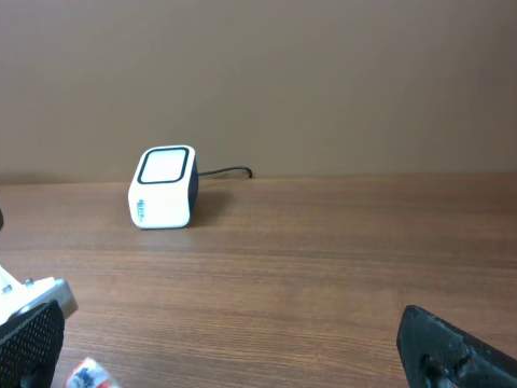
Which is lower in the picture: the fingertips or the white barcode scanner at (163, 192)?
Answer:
the fingertips
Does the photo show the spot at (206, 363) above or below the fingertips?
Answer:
below
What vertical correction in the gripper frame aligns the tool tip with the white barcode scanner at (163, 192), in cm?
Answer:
13.4 down
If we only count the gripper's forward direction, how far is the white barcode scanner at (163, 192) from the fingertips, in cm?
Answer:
37.8
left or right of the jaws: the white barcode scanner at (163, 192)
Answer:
left
